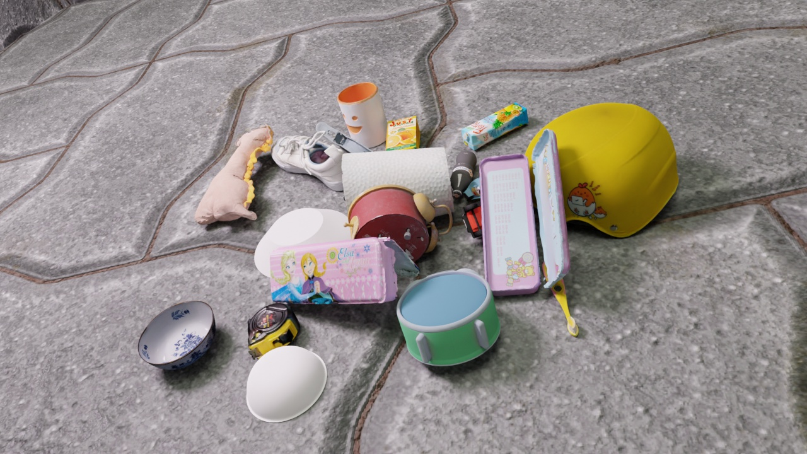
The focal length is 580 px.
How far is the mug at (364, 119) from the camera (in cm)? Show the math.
Opposite edges: (354, 84), (375, 147)
Actual size parallel to the image plane ≈ 13.2 cm
Size in pixels = √((375 - 354)² + (147 - 84)²) = 66 px
Distance = focal length · actual size / size in pixels = 580 · 13.2 / 66 = 116.0 cm
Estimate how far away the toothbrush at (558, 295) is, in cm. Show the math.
Opposite edges: (543, 262), (577, 335)
Actual size parallel to the image plane ≈ 10.5 cm
Size in pixels = √((577 - 543)² + (335 - 262)²) = 81 px
Distance = focal length · actual size / size in pixels = 580 · 10.5 / 81 = 75.2 cm
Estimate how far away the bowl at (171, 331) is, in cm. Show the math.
Opposite edges: (140, 336), (214, 336)
Actual size parallel to the image plane ≈ 10.7 cm
Size in pixels = 214 - 140 = 74 px
Distance = focal length · actual size / size in pixels = 580 · 10.7 / 74 = 83.9 cm
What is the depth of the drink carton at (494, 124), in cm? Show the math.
Opposite edges: (463, 142), (526, 110)
Actual size parallel to the image plane ≈ 13.1 cm
Size in pixels = √((526 - 463)² + (142 - 110)²) = 71 px
Distance = focal length · actual size / size in pixels = 580 · 13.1 / 71 = 107.0 cm
